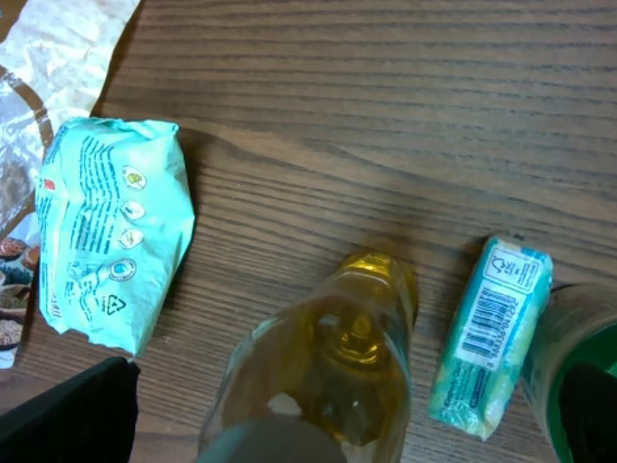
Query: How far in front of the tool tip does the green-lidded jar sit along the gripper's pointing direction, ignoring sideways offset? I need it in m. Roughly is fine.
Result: Still 0.04 m.
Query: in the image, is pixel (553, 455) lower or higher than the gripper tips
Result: Pixel (553, 455) is lower in the image.
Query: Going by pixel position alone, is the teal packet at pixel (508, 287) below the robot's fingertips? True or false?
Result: False.
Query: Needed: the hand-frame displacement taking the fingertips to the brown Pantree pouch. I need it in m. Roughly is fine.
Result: Looks like 0.16 m left, 0.07 m up and 0.16 m forward.
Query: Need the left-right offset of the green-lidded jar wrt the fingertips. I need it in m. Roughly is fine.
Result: Probably 0.08 m right.
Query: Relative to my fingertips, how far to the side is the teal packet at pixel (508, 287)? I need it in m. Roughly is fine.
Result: Maybe 0.05 m right.
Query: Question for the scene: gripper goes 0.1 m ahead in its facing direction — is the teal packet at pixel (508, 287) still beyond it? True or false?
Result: False.
